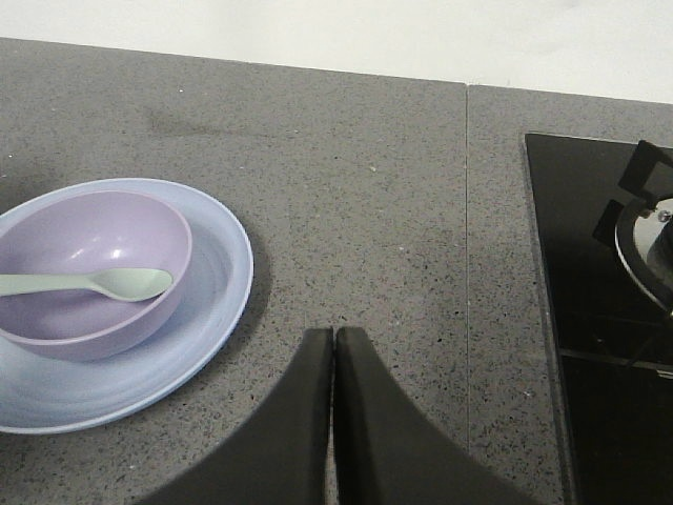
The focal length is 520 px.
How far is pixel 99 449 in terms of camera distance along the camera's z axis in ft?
1.027

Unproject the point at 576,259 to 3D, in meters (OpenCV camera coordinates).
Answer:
(0.195, 0.022, 0.427)

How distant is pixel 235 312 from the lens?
13.97 inches

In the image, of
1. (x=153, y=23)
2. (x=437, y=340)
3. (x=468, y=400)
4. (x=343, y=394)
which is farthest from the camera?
(x=153, y=23)

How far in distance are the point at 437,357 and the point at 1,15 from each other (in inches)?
28.00

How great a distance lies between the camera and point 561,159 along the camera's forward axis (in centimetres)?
52.6

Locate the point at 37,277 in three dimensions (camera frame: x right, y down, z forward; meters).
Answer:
(-0.192, 0.029, 0.337)

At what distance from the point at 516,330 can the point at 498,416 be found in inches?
2.81

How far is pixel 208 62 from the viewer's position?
2.203ft

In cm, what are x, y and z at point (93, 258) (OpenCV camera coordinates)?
(-18.6, 2.0, 40.0)

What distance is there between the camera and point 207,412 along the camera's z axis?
1.085 feet

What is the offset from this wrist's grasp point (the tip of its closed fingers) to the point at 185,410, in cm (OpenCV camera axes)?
(-9.6, 8.3, 21.0)

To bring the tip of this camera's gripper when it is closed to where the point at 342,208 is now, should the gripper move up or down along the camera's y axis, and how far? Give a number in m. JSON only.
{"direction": "up", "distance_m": 0.052}

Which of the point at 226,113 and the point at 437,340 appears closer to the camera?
the point at 437,340

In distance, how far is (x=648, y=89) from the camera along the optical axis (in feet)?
2.008

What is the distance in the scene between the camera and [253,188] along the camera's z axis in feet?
1.617

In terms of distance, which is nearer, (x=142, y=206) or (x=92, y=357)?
(x=92, y=357)

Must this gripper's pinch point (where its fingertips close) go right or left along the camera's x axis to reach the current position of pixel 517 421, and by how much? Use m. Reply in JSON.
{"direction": "right", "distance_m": 0.114}

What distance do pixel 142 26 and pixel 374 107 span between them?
31.9 cm

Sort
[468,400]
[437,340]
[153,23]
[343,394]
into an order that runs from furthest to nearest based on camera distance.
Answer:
[153,23]
[437,340]
[468,400]
[343,394]

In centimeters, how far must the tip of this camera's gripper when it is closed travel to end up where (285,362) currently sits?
24.7

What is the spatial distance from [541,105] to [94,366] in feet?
1.740

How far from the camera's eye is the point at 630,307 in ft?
1.286

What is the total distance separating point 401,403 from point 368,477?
0.022 meters

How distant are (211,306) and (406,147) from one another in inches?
10.70

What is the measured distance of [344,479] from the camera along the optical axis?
0.312ft

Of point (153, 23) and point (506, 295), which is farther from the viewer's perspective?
point (153, 23)
